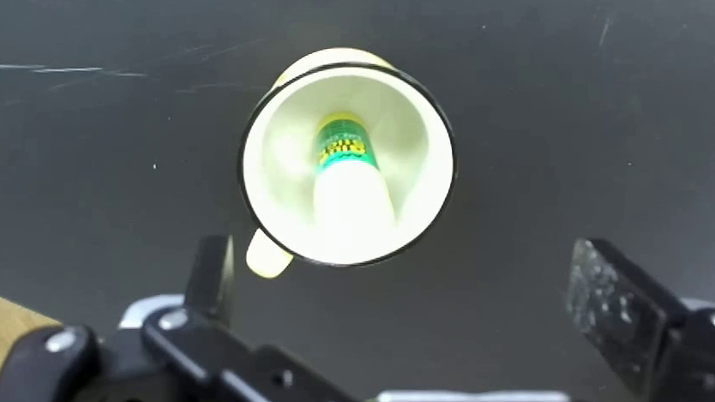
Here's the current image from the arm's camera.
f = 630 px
In camera-relative terms, what left/right, up/down and forward/back movement carries the cup at (284, 171) to the position of the glue stick at (351, 175)?
Options: 2.8 cm to the left, 0.3 cm down and 3.4 cm back | 2.8 cm to the right, 0.3 cm down and 3.4 cm back

2.8 cm to the right, 0.3 cm down and 3.4 cm back

Is the cup at (284, 171) too wide to fit between gripper fingers that open to 7.2 cm?
Options: Yes | No

Yes

